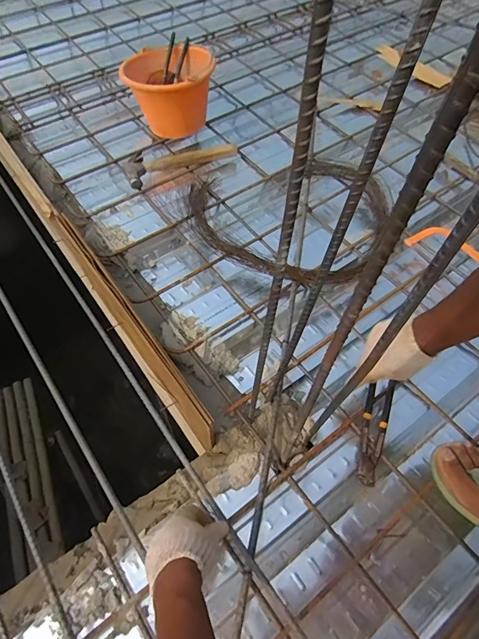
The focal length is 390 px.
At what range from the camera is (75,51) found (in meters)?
1.461

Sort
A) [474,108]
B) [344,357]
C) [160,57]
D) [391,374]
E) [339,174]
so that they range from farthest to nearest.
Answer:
[474,108] → [160,57] → [339,174] → [344,357] → [391,374]

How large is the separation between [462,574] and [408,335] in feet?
1.264

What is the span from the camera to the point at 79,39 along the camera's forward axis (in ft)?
4.957

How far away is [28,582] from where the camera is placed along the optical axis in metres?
0.660

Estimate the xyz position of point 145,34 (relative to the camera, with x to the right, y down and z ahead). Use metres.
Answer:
(-0.370, -1.123, 1.561)

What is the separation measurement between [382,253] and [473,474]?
0.581 meters

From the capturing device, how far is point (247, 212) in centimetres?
105.1

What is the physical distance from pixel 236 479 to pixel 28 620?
0.350 m

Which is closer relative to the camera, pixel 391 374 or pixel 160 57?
pixel 391 374

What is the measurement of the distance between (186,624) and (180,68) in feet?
4.228

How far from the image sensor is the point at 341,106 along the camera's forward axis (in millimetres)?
1269

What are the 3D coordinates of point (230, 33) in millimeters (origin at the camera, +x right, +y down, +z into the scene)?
(-34, -1131, 1565)

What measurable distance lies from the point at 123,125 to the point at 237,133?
36.5 centimetres

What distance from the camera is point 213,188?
1.050 metres

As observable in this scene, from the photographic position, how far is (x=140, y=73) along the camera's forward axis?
3.714 feet

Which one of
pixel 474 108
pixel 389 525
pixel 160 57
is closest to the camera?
pixel 389 525

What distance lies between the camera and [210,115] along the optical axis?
1.308 metres

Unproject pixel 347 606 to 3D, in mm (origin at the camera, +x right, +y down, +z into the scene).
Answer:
(168, 443, 610)

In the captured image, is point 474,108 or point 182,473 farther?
point 474,108

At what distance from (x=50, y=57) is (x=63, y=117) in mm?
361

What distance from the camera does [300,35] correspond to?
1578 millimetres

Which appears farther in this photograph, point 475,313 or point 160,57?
point 160,57
